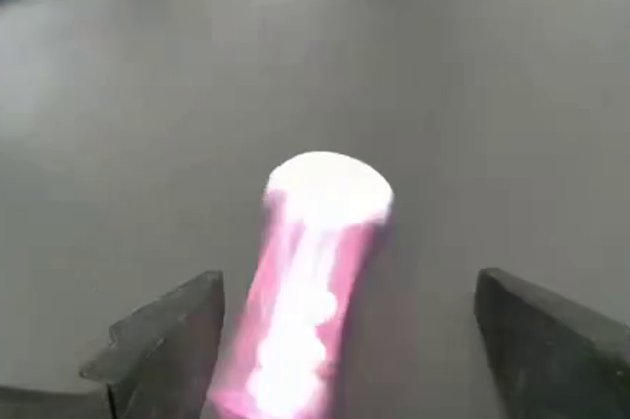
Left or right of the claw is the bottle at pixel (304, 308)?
left
